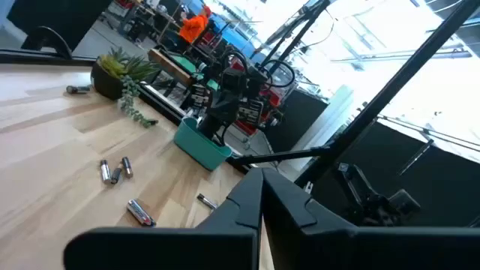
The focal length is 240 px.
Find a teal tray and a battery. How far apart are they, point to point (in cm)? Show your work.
Teal tray: at (208, 154), depth ≈ 61.7 cm
Battery: at (133, 207), depth ≈ 34.4 cm
Gap across the image ≈ 9.1 cm
Depth gap = 61.7 − 34.4 = 27.3 cm
Distance = √(gap across the image² + depth gap²) = √(9.1² + 27.3²) = 28.8 cm
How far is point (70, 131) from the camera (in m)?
0.39
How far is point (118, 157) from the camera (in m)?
0.42
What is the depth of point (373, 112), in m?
0.72
